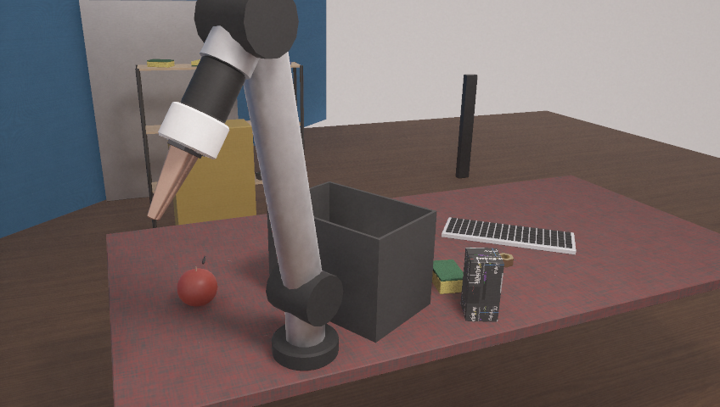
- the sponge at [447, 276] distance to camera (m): 1.32
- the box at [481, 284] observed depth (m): 1.18
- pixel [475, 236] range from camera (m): 1.60
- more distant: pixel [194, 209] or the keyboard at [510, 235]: pixel [194, 209]
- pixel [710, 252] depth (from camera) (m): 1.57
